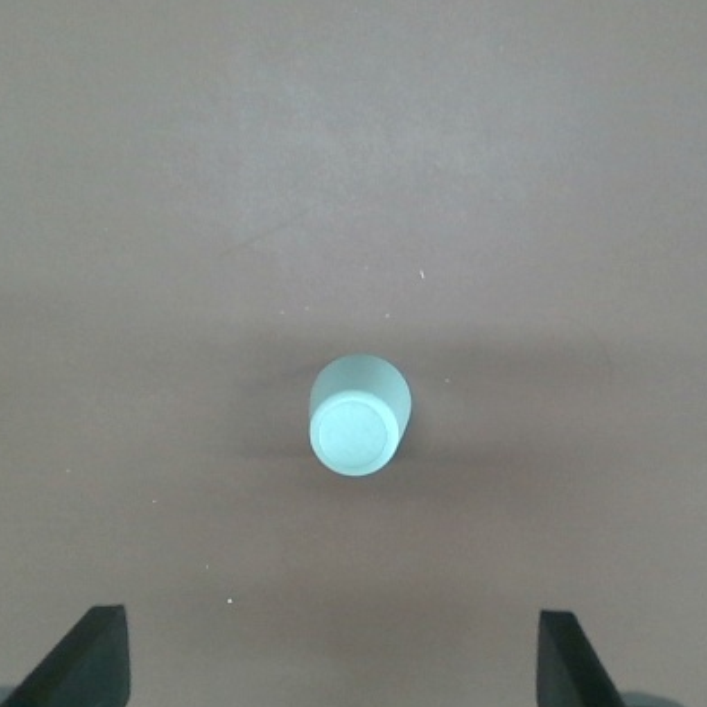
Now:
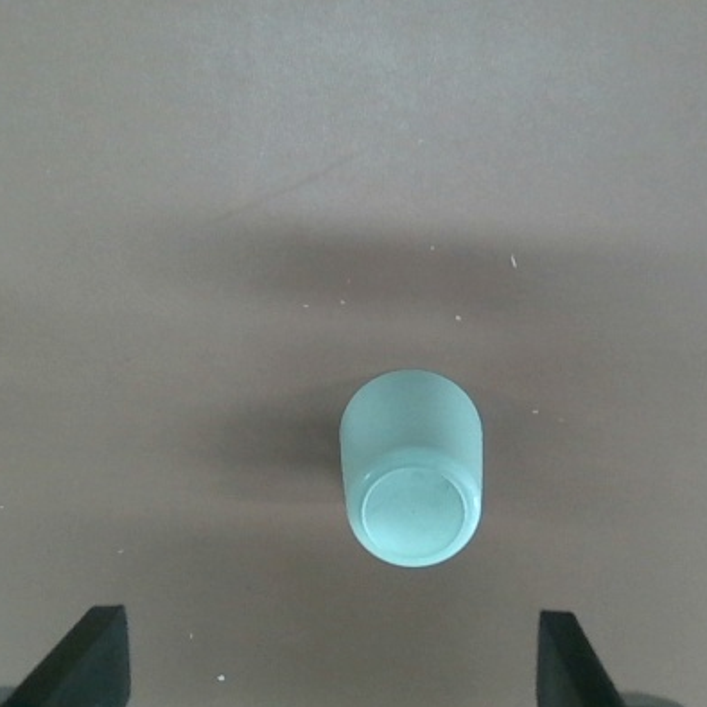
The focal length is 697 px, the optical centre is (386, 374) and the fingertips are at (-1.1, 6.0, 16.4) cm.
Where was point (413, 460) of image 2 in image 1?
[351, 397]
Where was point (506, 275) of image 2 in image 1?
[418, 285]
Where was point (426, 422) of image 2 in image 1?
[363, 377]
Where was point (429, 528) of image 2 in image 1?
[364, 445]
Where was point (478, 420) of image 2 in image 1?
[405, 385]
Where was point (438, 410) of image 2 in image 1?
[373, 371]
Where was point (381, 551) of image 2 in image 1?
[334, 464]
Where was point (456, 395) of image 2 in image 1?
[388, 367]
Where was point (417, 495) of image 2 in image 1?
[355, 422]
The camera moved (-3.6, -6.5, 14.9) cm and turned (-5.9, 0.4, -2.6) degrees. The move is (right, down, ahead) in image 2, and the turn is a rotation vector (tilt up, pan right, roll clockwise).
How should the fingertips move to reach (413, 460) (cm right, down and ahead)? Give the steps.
Match in image 1: (351, 397)
Lens distortion: small
Corrected for the turn = (351, 397) rotated by (5.9, -0.4, 2.6) degrees = (347, 323)
Shift in y = 323 − 460 = -137 px
Pixels from centre = 323 − 374 = -51 px
Depth = (focal length × move down − pixels from centre × move ahead) ÷ shift = (697 × (-6.5) − (-51) × 14.9) ÷ (-137) = (-4530.5 − (-759.9)) ÷ (-137) = -3770.6 ÷ (-137) = 27.5 cm
Right of the camera = (x − centre x) × depth ÷ focal length = (413 − 386) × 27.5 ÷ 697 = 1.1 cm
Down from the camera = (y − centre y) × depth ÷ focal length = (460 − 374) × 27.5 ÷ 697 = 3.4 cm
Offset = (right, down, depth) − fingertips = (1.1, 3.4, 27.5) − (-1.1, 6.0, 16.4) = (2.2, -2.6, 11.1) cm
Between the fingers? no
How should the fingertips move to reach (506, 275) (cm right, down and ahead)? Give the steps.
Match in image 1: (418, 285)
Lens distortion: small
Corrected for the turn = (418, 285) rotated by (5.9, -0.4, 2.6) degrees = (419, 212)
Shift in x = 419 − 506 = -87 px
Pixels from centre = 419 − 386 = 33 px
Depth = (focal length × move right − pixels from centre × move ahead) ÷ shift = (697 × (-3.6) − 33 × 14.9) ÷ (-87) = (-2509.2 − 491.7) ÷ (-87) = -3000.9 ÷ (-87) = 34.5 cm
Right of the camera = (x − centre x) × depth ÷ focal length = (506 − 386) × 34.5 ÷ 697 = 5.9 cm
Down from the camera = (y − centre y) × depth ÷ focal length = (275 − 374) × 34.5 ÷ 697 = -4.9 cm
Offset = (right, down, depth) − fingertips = (5.9, -4.9, 34.5) − (-1.1, 6.0, 16.4) = (7.0, -10.9, 18.1) cm
Between the fingers? no
